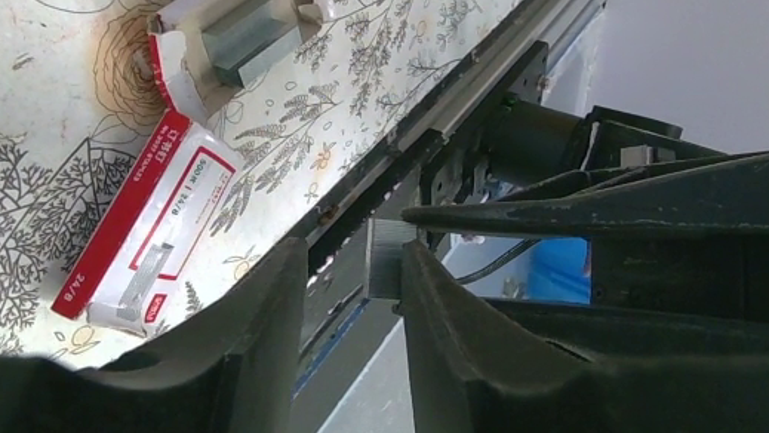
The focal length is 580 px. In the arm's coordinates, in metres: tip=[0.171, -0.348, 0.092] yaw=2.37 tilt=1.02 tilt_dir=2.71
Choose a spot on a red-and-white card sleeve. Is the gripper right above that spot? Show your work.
Red-and-white card sleeve: pixel (147, 233)
Spot straight below the gripper: (183, 173)
Offset right in the picture ≈ -0.016 m
Offset up in the picture ≈ -0.014 m
Picture right, in the arm's axes = (cos(yaw), sin(yaw)) = (cos(2.37), sin(2.37)) = (-0.717, 0.697)
Picture up, in the arm's axes = (-sin(yaw), cos(yaw)) = (-0.697, -0.717)
Move = offset right * picture right + offset up * picture up = -0.016 * (-0.717, 0.697) + (-0.014) * (-0.697, -0.717) = (0.021, -0.001) m
Target = tip + move = (0.171, -0.348) + (0.021, -0.001) = (0.192, -0.349) m
Length of the move = sqrt(0.021^2 + (-0.001)^2) = 0.021 m
Lined up (within 0.02 m)? 0.021 >= 0.02, so no
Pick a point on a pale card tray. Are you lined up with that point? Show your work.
Pale card tray: pixel (221, 2)
Spot straight below the gripper: (183, 173)
Offset right in the picture ≈ 0.039 m
Offset up in the picture ≈ 0.040 m
Picture right, in the arm's axes = (cos(yaw), sin(yaw)) = (cos(2.37), sin(2.37)) = (-0.717, 0.697)
Picture up, in the arm's axes = (-sin(yaw), cos(yaw)) = (-0.697, -0.717)
Move = offset right * picture right + offset up * picture up = 0.039 * (-0.717, 0.697) + 0.040 * (-0.697, -0.717) = (-0.056, -0.001) m
Target = tip + move = (0.171, -0.348) + (-0.056, -0.001) = (0.115, -0.349) m
Length of the move = sqrt((-0.056)^2 + (-0.001)^2) = 0.056 m
Lined up (within 0.02 m)? 0.056 >= 0.02, so no
